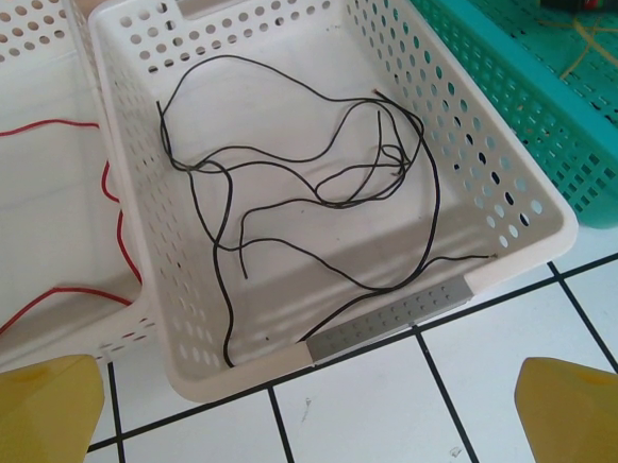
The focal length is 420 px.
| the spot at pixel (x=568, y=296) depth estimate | 26.9 centimetres. |
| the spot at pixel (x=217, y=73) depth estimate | 37.0 centimetres. |
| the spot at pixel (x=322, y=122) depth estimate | 33.9 centimetres. |
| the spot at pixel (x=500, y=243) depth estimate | 26.7 centimetres. |
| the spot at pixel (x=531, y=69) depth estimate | 21.5 centimetres. |
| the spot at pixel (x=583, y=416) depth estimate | 7.5 centimetres. |
